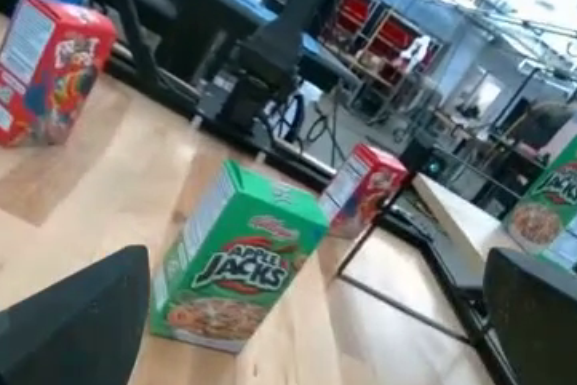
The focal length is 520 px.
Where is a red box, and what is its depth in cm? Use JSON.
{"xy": [61, 35], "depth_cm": 40.4}
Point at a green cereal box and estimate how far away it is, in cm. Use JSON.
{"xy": [250, 237], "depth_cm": 32.1}
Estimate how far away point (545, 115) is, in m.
3.781
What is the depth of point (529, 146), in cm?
383.0
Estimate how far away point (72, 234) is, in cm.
37.4
